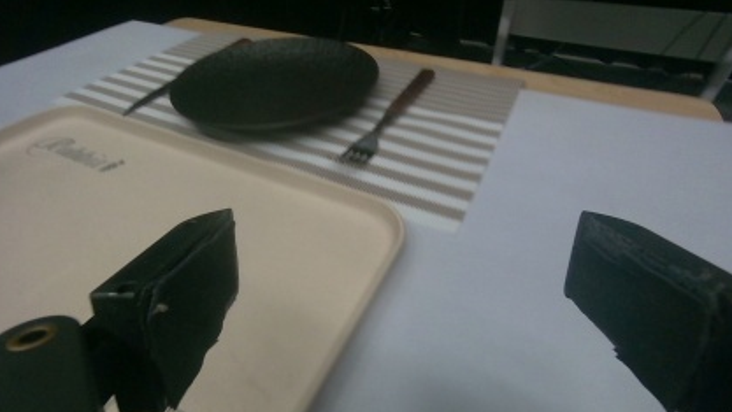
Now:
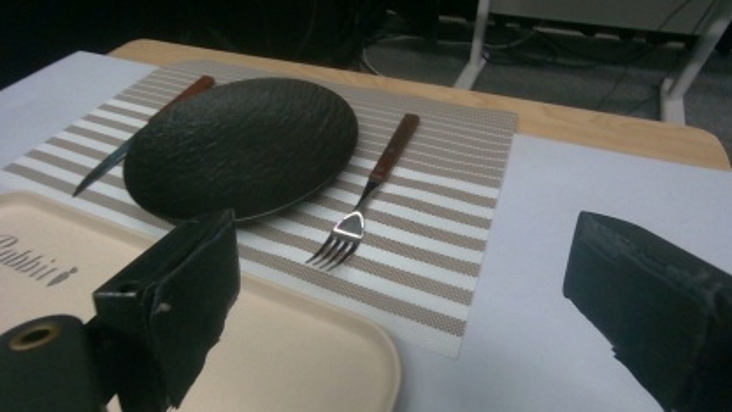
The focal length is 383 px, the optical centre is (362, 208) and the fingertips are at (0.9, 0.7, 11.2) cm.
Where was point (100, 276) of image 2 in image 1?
[144, 167]
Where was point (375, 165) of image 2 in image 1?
[391, 102]
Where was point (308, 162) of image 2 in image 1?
[331, 96]
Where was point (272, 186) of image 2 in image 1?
[299, 111]
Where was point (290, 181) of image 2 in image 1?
[315, 108]
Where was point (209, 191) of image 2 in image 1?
[243, 113]
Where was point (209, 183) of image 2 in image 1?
[243, 108]
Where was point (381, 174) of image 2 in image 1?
[396, 108]
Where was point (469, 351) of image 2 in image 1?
[467, 233]
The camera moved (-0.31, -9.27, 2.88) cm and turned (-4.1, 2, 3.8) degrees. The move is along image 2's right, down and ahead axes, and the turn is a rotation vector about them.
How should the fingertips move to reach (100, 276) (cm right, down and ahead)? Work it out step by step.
Same point in image 1: (144, 167)
Lens distortion: small
With the camera's turn undone = (144, 167) rotated by (4.1, -2, -3.8) degrees = (121, 153)
Disparity in y = 153 − 276 = -123 px
Pixels from centre = 153 − 208 = -55 px
Depth = (focal length × move down − pixels from centre × move ahead) / disparity = (383 × (-9.27) − (-55) × 2.88) / (-123) = (-3550.41 − (-158.4)) / (-123) = -3392.01 / (-123) = 27.6 cm
Right of the camera ≈ -19.1 cm
Down from the camera ≈ 5.0 cm
From the fingertips = (right, down, depth) − fingertips = (-19.1, 5.0, 27.6) − (0.9, 0.7, 11.2) = (-20.0, 4.3, 16.4) cm
Would the fingertips close on that exact spot? no
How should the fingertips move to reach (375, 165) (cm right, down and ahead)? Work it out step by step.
Same point in image 1: (391, 102)
Lens distortion: small
With the camera's turn undone = (391, 102) rotated by (4.1, -2, -3.8) degrees = (370, 71)
Disparity in y = 71 − 165 = -94 px
Pixels from centre = 71 − 208 = -137 px
Depth = (focal length × move down − pixels from centre × move ahead) / disparity = (383 × (-9.27) − (-137) × 2.88) / (-94) = (-3550.41 − (-394.56)) / (-94) = -3155.85 / (-94) = 33.6 cm
Right of the camera = (x − centre x) × depth / focal length = (375 − 362) × 33.6 / 383 = 1.1 cm
Down from the camera = (y − centre y) × depth / focal length = (165 − 208) × 33.6 / 383 = -3.8 cm
From the fingertips = (right, down, depth) − fingertips = (1.1, -3.8, 33.6) − (0.9, 0.7, 11.2) = (0.2, -4.5, 22.4) cm
Would the fingertips close on that exact spot? no
